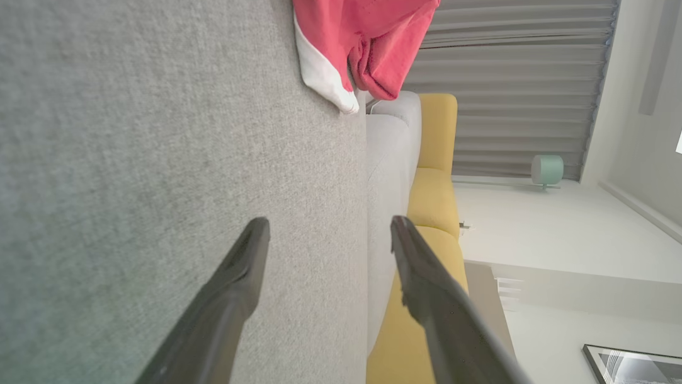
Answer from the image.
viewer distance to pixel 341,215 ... 26.3cm
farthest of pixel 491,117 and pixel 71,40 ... Pixel 491,117
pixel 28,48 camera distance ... 6.2cm
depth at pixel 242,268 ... 8.0cm
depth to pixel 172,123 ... 9.8cm
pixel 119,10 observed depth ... 7.9cm
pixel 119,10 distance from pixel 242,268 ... 7.7cm
